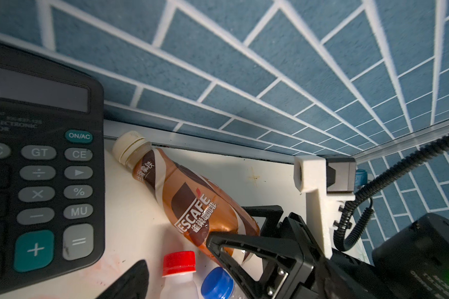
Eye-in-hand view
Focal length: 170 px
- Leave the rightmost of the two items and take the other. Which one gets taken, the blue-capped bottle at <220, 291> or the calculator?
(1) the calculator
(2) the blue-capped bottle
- (1) the calculator
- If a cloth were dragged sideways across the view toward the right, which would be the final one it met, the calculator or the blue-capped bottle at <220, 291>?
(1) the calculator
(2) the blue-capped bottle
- (2) the blue-capped bottle
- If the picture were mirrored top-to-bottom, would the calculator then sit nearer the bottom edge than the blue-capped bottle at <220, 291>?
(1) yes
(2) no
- (1) yes
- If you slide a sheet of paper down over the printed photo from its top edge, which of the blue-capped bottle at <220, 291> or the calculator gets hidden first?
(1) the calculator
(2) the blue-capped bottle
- (1) the calculator
